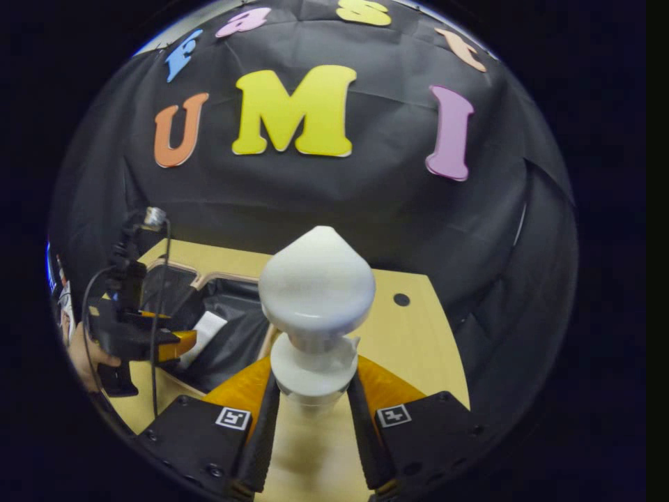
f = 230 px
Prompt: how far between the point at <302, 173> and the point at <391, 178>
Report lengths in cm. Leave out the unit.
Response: 25.8

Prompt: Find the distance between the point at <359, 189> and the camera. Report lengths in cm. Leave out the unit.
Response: 65.3

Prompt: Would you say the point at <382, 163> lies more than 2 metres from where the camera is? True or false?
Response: False.

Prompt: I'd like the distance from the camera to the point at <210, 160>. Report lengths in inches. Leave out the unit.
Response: 22.6

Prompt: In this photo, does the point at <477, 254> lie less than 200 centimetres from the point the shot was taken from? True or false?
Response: True.

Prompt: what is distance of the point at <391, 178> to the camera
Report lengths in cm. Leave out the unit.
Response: 63.5

